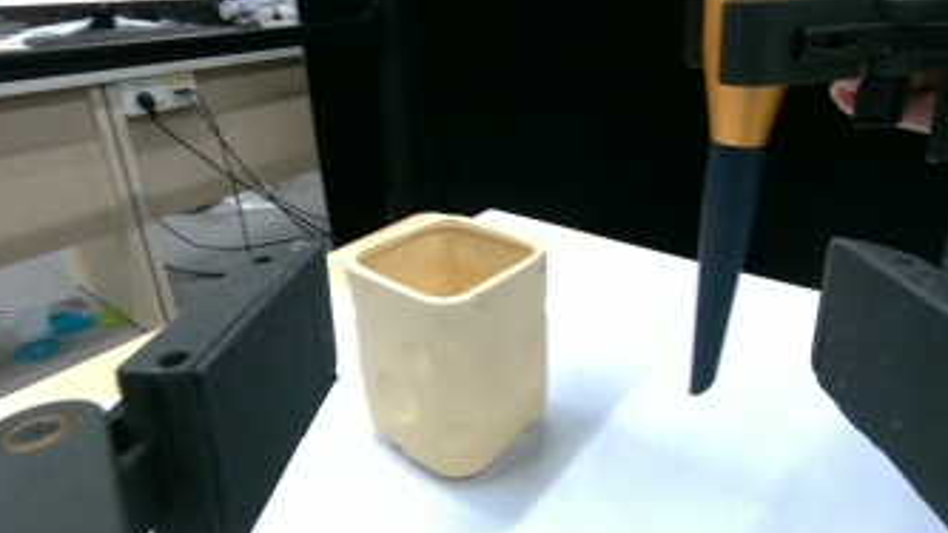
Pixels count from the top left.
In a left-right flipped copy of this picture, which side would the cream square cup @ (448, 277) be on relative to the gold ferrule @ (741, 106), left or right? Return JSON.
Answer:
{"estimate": "right"}
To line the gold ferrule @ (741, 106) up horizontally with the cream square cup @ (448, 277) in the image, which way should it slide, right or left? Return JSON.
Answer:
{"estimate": "left"}
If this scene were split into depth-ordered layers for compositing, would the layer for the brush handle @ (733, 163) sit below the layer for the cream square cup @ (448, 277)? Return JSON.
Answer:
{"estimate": "no"}
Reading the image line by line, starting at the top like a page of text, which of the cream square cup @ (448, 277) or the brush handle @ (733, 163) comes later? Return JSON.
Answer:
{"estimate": "the cream square cup"}
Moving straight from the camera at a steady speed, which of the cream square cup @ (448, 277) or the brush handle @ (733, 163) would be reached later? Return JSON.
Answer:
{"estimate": "the cream square cup"}
